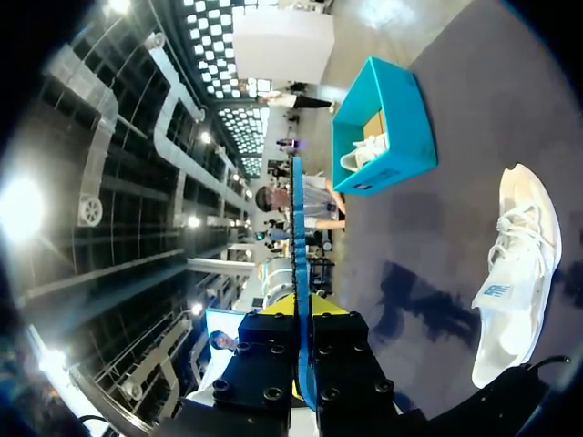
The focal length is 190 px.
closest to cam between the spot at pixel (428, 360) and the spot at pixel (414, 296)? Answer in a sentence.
The nearer one is the spot at pixel (428, 360).

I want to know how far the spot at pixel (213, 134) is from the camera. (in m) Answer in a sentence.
I'd say 6.48 m.

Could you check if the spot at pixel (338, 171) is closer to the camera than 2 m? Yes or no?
Yes.

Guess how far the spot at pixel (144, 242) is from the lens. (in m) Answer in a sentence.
It's about 3.83 m away.

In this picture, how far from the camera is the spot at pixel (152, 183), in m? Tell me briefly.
Somewhere near 4.01 m.

